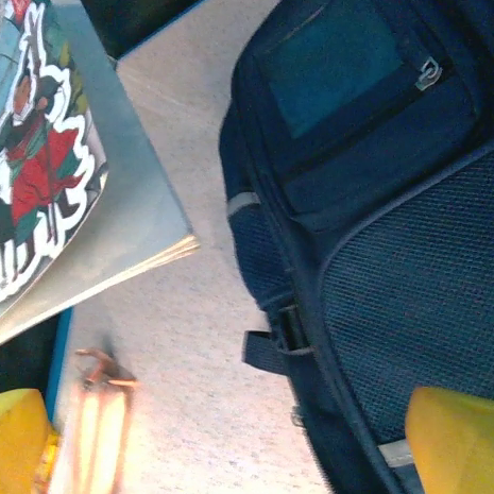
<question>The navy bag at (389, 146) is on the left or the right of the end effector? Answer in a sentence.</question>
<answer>Relative to the end effector, the navy bag at (389, 146) falls on the right.</answer>
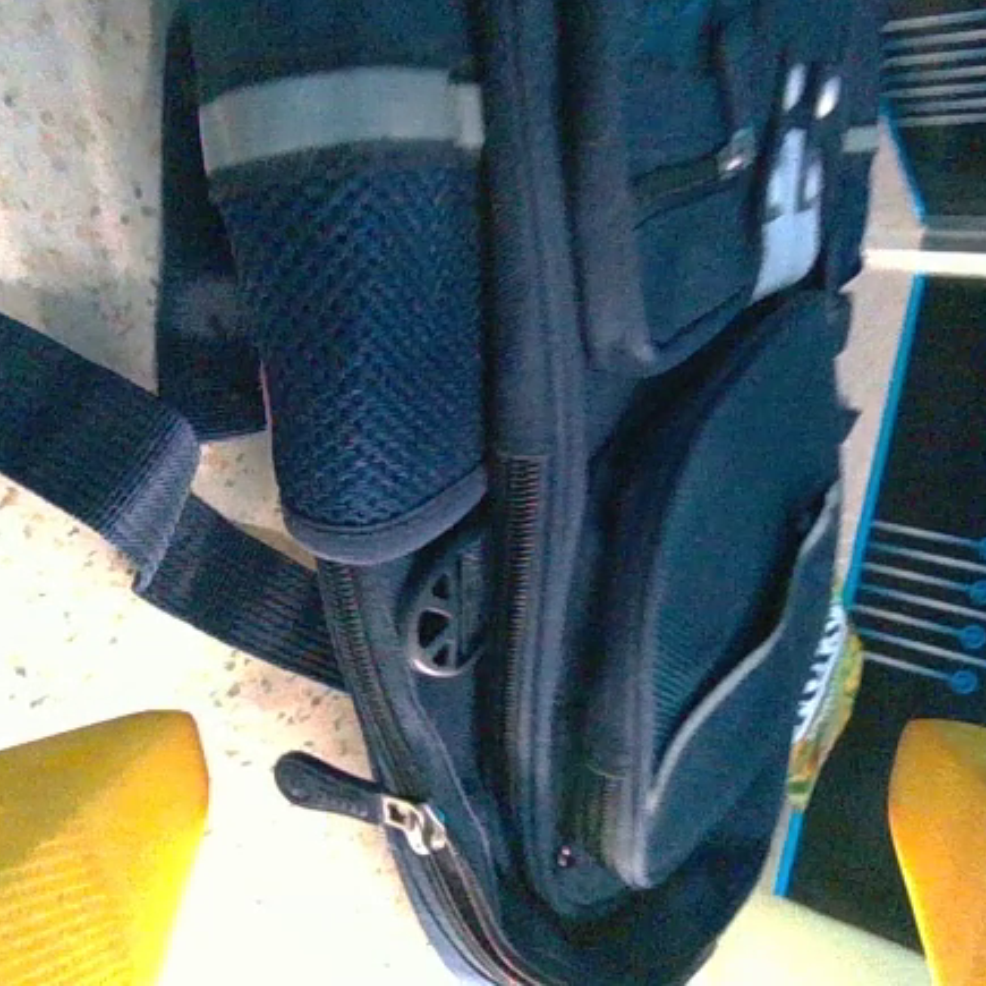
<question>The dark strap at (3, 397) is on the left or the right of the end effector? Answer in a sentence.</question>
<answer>Relative to the end effector, the dark strap at (3, 397) falls on the left.</answer>
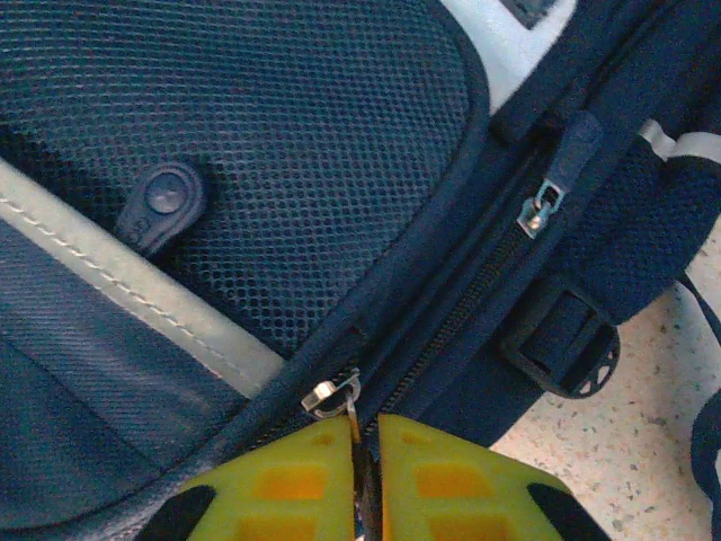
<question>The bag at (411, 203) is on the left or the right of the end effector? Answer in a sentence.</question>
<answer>Relative to the end effector, the bag at (411, 203) falls on the right.</answer>
